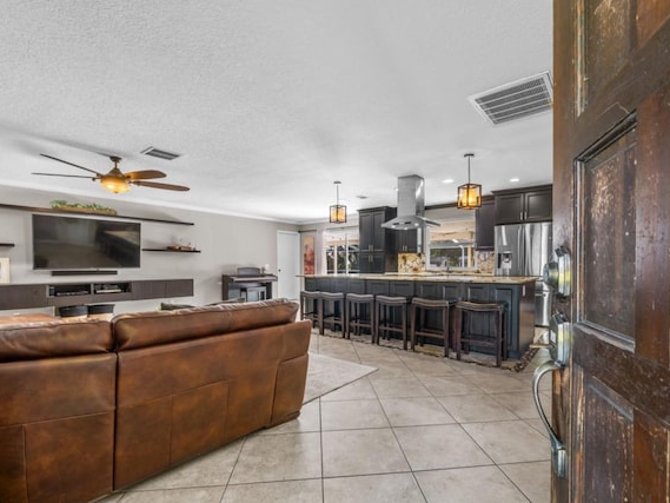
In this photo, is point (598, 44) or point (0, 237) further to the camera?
point (0, 237)

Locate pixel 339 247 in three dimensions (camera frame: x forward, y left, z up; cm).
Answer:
(914, -16, 10)

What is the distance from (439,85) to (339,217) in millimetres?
2966

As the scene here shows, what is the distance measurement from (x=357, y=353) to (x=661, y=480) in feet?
12.6

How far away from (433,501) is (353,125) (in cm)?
280

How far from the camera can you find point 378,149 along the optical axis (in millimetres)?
3618

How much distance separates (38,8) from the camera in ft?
5.57

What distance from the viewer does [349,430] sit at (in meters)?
2.25

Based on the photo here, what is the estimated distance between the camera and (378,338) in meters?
4.57

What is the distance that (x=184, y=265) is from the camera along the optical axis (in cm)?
699

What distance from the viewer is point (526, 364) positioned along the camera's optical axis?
3529 mm

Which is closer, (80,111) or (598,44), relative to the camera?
(598,44)

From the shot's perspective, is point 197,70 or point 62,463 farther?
point 197,70

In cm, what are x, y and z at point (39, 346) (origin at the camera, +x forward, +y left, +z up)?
(150, 129, -42)

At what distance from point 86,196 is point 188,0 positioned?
18.2ft

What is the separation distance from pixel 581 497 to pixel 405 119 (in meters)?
2.78

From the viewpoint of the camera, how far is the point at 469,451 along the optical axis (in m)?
1.95

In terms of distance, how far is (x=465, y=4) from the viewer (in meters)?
1.57

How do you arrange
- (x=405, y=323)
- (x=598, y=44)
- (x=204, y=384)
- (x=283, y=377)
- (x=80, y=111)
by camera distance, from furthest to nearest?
(x=405, y=323) → (x=80, y=111) → (x=283, y=377) → (x=204, y=384) → (x=598, y=44)

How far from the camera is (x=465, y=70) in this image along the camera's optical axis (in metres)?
2.10

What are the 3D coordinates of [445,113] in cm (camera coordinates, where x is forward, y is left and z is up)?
(274, -95, 118)

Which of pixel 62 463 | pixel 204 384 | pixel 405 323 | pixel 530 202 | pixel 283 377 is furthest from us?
pixel 530 202

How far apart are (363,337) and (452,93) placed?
3.63 meters
